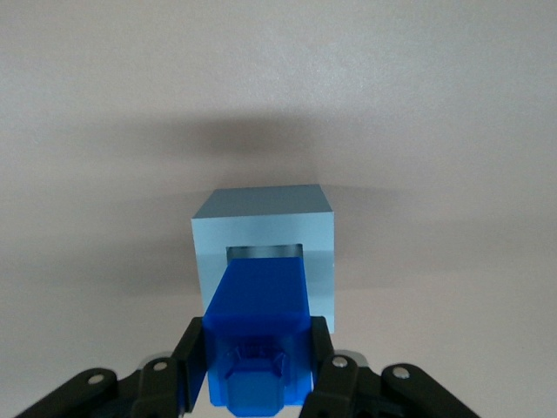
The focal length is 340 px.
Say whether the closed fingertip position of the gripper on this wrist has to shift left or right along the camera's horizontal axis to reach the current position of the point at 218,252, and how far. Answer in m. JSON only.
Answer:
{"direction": "left", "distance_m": 0.032}

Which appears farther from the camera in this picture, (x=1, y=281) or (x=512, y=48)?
(x=1, y=281)

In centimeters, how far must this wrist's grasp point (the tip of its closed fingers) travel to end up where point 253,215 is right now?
7.7

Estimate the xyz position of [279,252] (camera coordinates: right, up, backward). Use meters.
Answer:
(-0.002, -0.028, -0.223)

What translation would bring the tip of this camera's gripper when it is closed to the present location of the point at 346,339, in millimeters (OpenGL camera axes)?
(74, -76, -178)

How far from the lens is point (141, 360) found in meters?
0.339

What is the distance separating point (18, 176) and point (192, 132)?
155 mm

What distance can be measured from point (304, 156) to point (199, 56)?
4.41 inches

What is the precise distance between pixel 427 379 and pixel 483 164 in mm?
242

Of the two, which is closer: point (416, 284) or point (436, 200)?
point (436, 200)

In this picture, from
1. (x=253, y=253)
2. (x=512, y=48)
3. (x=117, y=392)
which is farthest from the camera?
(x=512, y=48)

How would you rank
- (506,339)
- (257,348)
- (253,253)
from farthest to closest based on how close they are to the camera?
(506,339), (253,253), (257,348)

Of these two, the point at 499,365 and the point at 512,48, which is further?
the point at 499,365

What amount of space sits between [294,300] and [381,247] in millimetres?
172

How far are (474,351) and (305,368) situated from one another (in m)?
0.284

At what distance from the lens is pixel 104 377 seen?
0.333 feet

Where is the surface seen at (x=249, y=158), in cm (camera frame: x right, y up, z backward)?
(-2.7, 4.3, -27.9)

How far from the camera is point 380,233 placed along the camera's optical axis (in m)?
0.300

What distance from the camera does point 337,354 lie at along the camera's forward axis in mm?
111

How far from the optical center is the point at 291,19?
0.248m

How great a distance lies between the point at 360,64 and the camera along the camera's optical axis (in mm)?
258

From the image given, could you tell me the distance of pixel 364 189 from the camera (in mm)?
288

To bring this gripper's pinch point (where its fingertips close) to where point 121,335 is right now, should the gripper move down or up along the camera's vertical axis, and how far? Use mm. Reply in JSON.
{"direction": "down", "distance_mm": 72}

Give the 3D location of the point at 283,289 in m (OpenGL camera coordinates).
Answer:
(0.000, -0.039, -0.165)

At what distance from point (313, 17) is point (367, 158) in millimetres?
116

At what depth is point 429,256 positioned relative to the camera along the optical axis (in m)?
0.307

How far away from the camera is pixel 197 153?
0.278 metres
